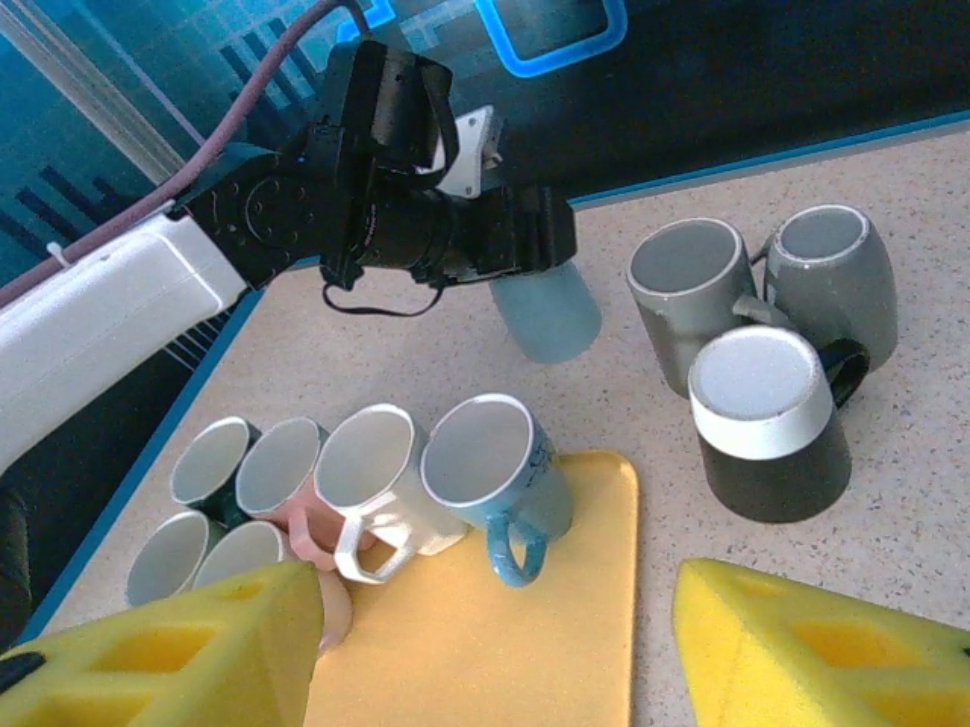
If the camera were centred on the pink handle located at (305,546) and should pan to centre the light blue mug located at (490,468), which pan direction would be an error, right or left? left
Moving the center of a region of interest from the light blue mug located at (490,468) over to the pink handle, is the horizontal move to the left or right? left
